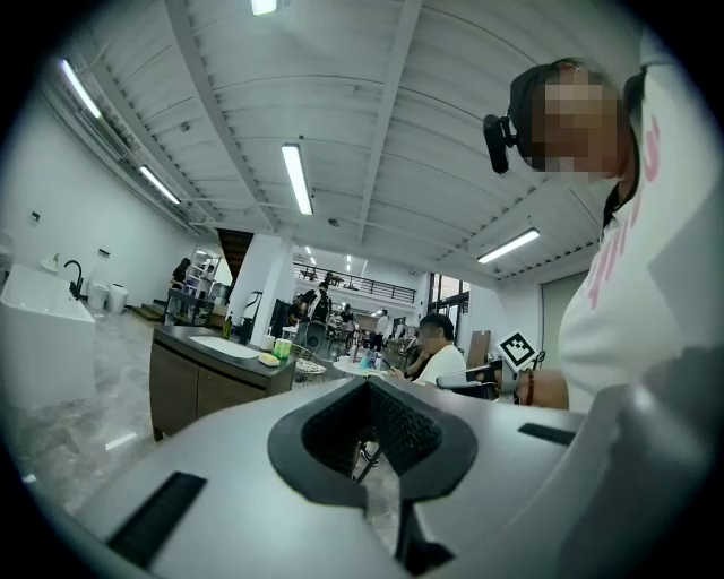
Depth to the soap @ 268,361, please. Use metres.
0.72m.
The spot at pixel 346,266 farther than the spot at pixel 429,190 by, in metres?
3.59m.
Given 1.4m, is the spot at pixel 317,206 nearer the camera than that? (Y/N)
N.
